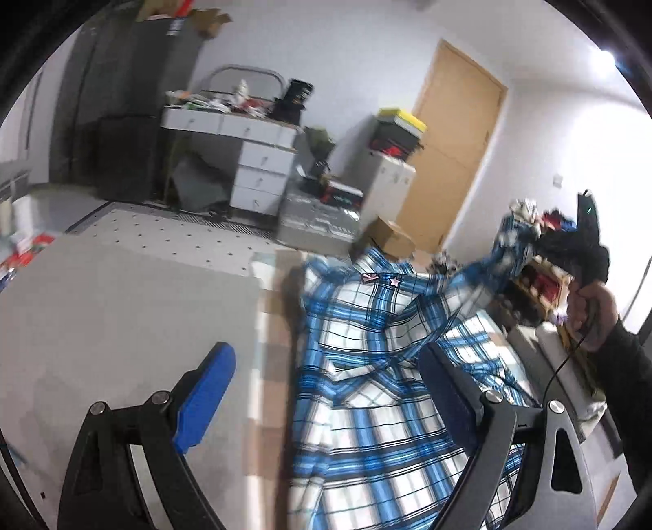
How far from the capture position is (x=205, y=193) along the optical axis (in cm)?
142.0

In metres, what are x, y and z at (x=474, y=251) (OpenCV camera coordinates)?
(1.337, -0.230, 2.016)

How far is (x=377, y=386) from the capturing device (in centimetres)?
32.2

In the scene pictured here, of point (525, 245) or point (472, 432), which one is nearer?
point (472, 432)

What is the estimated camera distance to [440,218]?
222.5 cm

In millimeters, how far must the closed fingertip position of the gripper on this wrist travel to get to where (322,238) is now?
1378

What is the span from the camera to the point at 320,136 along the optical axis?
148.7cm

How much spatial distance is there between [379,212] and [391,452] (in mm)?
1572

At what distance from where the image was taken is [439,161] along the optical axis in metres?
1.901

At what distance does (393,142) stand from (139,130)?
5.438 feet

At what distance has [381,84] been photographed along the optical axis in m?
1.471

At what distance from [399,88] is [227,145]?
1.357 meters

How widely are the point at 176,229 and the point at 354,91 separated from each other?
5.052 feet

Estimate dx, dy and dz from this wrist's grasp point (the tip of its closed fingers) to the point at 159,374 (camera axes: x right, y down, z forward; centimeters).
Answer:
(-17.5, 6.7, 7.5)

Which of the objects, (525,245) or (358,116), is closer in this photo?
(525,245)

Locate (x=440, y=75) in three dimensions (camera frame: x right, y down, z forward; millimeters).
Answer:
(946, -1685, 1440)

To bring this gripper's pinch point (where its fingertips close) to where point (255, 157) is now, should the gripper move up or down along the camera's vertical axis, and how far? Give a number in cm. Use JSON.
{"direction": "up", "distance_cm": 73.6}

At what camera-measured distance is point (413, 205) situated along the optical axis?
2.108 metres

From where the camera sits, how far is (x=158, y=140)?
114.0 cm

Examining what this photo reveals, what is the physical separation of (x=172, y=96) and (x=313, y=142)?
1003mm

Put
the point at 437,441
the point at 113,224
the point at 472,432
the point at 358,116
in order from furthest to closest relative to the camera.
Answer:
the point at 358,116 → the point at 113,224 → the point at 437,441 → the point at 472,432

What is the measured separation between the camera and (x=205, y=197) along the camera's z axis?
1428 millimetres

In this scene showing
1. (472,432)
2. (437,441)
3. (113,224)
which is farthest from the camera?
(113,224)

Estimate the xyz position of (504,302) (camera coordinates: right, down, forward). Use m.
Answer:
(1.201, 0.174, 1.400)

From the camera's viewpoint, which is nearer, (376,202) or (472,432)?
(472,432)

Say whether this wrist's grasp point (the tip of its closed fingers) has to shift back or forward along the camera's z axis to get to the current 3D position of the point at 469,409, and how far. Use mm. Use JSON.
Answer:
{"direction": "back", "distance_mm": 62}

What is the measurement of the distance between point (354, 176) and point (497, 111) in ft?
5.619
